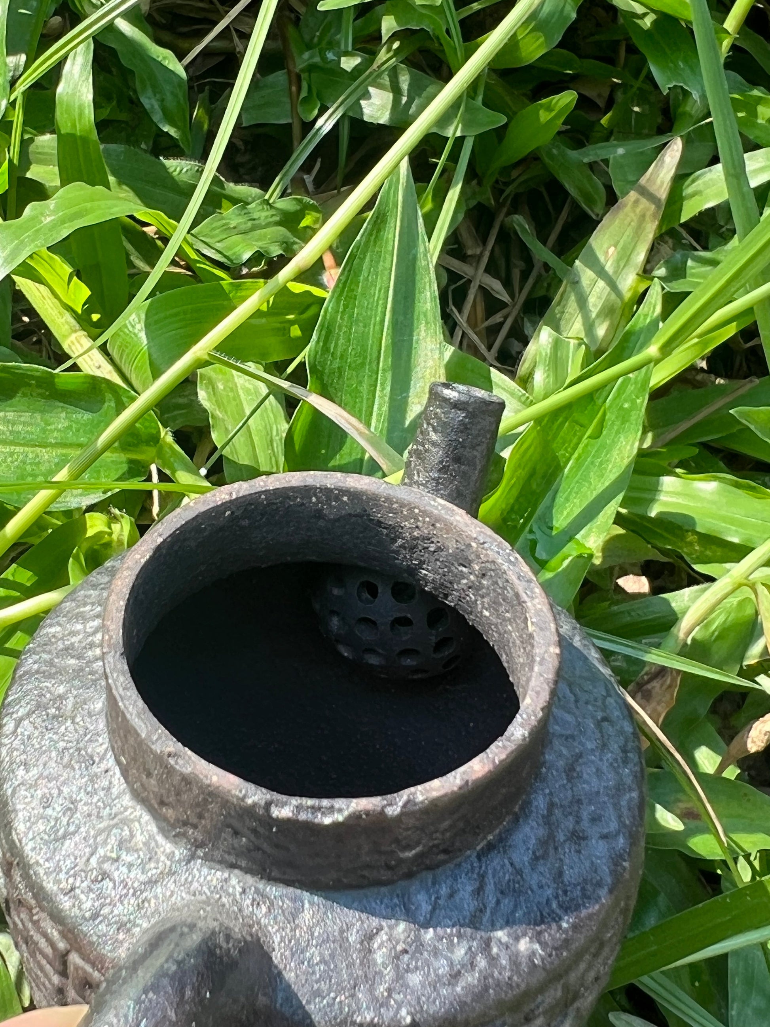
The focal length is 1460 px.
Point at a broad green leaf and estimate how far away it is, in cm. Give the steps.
Location: (373, 338)
Opposite edges: (342, 467), (406, 166)
Apparent size = √((406 - 342)² + (467 - 166)²) = 308 px
Physical size ≈ 5.1 cm
Depth = focal length · physical size / apparent size = 1460 · 5.1 / 308 = 24.2 cm
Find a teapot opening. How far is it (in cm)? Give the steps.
Location: (312, 692)
Opposite edges: (137, 655), (503, 732)
Apparent size = √((503 - 137)² + (732 - 655)²) = 374 px
Physical size ≈ 5.6 cm
Depth = focal length · physical size / apparent size = 1460 · 5.6 / 374 = 21.9 cm
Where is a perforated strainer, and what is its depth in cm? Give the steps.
Location: (389, 623)
Opposite edges: (315, 591), (461, 656)
Apparent size = √((461 - 315)² + (656 - 591)²) = 160 px
Physical size ≈ 2.2 cm
Depth = focal length · physical size / apparent size = 1460 · 2.2 / 160 = 20.1 cm
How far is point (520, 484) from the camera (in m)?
0.232
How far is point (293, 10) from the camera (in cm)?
29.5
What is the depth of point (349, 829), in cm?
15.0
